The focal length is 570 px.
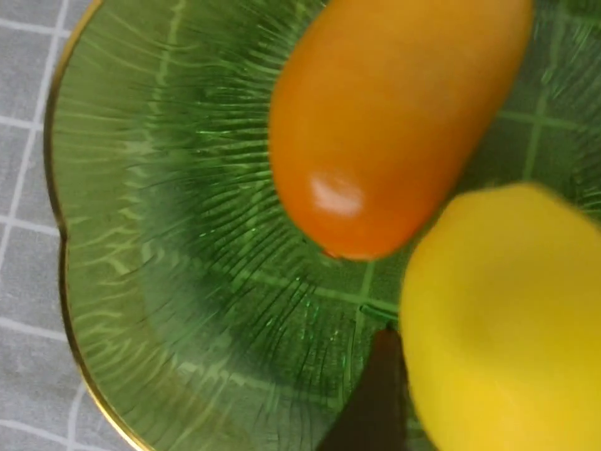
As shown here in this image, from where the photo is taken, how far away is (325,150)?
0.163 m

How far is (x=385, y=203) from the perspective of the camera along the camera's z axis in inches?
6.50

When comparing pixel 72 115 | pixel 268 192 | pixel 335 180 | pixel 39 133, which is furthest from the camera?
pixel 39 133

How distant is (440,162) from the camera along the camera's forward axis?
0.165 m

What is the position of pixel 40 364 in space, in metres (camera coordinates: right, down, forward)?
(-0.103, 0.055, 0.235)

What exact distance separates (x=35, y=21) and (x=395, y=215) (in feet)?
0.587

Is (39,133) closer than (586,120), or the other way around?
(586,120)

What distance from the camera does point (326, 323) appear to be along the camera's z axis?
0.700 feet

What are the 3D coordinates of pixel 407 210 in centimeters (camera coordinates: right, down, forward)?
(3.2, -0.5, 16.9)

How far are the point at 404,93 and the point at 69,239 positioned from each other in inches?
4.63

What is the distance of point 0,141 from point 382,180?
0.170 metres

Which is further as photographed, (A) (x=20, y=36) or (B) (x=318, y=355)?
(A) (x=20, y=36)

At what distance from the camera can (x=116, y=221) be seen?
0.204 m

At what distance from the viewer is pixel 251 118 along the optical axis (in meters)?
0.222

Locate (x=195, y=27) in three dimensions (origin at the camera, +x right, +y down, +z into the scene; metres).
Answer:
(-0.037, -0.070, 0.206)

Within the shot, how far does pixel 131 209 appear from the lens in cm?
20.8

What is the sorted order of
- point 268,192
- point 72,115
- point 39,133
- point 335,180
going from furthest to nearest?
1. point 39,133
2. point 268,192
3. point 72,115
4. point 335,180

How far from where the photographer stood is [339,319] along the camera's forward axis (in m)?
0.213

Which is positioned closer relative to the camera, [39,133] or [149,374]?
[149,374]

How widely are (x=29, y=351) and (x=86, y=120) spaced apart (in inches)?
3.97

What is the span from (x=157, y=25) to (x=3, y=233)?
4.36 inches

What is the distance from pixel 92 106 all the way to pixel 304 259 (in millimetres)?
90

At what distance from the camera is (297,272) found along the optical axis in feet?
0.710
